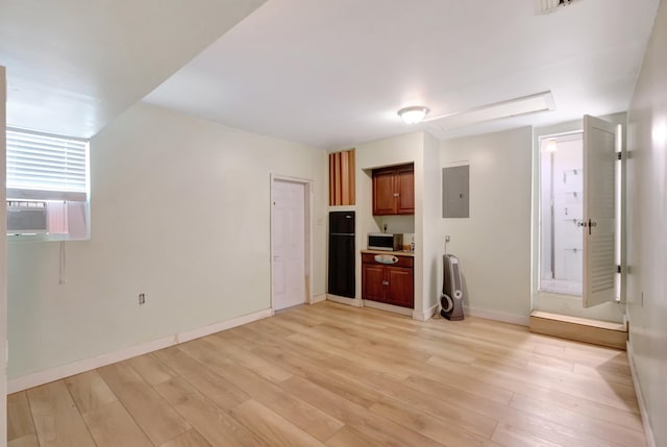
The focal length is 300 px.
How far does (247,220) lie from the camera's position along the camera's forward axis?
424 cm

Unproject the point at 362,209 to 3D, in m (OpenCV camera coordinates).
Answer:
(0.48, -0.23, 5.04)

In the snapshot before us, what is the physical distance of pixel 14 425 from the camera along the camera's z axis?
6.84 ft

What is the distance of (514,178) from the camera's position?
4.16 meters

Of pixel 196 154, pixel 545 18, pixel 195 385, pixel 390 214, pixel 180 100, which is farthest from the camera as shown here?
pixel 390 214

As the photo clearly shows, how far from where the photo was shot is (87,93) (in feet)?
6.23

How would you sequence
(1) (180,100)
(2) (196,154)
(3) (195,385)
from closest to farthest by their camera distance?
(3) (195,385) < (1) (180,100) < (2) (196,154)

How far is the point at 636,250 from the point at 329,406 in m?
2.94

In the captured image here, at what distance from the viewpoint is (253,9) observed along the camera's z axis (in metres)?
1.15

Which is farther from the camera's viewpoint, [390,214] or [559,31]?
[390,214]

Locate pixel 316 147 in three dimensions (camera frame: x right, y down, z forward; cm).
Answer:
(-30, -132, 523)

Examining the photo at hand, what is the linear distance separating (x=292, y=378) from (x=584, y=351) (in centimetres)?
312

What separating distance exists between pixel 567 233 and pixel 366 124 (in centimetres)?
389

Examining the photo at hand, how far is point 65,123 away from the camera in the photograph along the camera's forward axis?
2461 mm

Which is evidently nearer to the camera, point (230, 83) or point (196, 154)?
point (230, 83)

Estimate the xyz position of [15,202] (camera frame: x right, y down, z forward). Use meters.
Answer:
(-2.77, -0.18, 2.62)

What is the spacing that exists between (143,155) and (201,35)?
94.8 inches

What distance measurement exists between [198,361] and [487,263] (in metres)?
3.96

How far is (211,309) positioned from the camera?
3828mm

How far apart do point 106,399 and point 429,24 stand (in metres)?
3.62

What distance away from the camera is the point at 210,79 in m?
2.63

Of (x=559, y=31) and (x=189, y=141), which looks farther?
(x=189, y=141)

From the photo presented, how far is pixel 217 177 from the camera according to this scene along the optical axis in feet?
12.8
